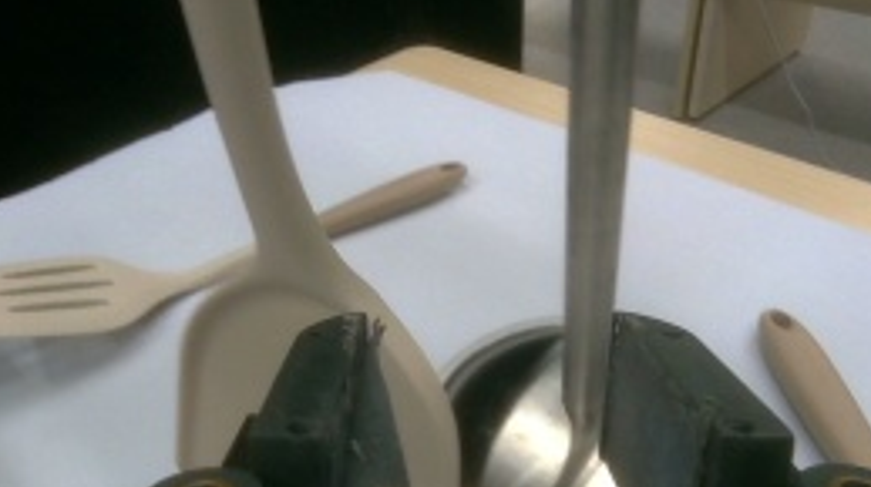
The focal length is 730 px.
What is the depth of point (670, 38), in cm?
215.5
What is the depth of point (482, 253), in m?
0.43
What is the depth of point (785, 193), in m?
0.47
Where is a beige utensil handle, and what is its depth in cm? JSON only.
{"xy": [802, 367], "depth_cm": 31.9}
